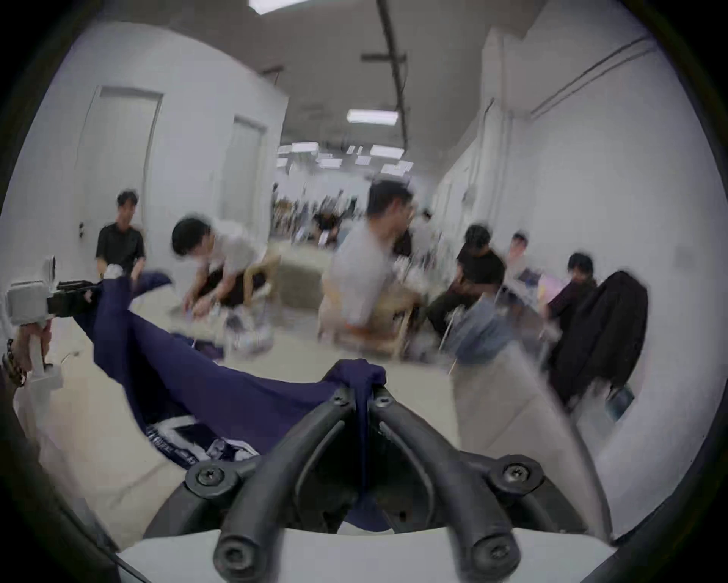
<question>Is the gap between the camera and the surface at [489, 210] smaller than 5.7m? Reply YES or NO.</question>
<answer>YES</answer>
<question>Is the gap between the camera and the surface at [553, 268] smaller than 3m? Reply YES or NO.</question>
<answer>YES</answer>
<question>Is the gap between the camera and the surface at [286, 251] smaller than 5.2m? Reply YES or NO.</question>
<answer>YES</answer>
<question>Is the gap between the camera and the surface at [451, 390] smaller than 1m? Reply YES or NO.</question>
<answer>YES</answer>
<question>Is the gap between the camera and the surface at [507, 425] smaller than 0.2m? Reply YES or NO.</question>
<answer>NO</answer>
<question>Is the gap between the camera and the surface at [316, 221] smaller than 2.3m? Reply YES or NO.</question>
<answer>NO</answer>
<question>Depth reading at the surface at [521, 153] in m?</question>
<answer>around 2.35m</answer>
<question>How far off is the surface at [451, 390] from the surface at [553, 268] in m?</question>
<answer>around 1.97m</answer>
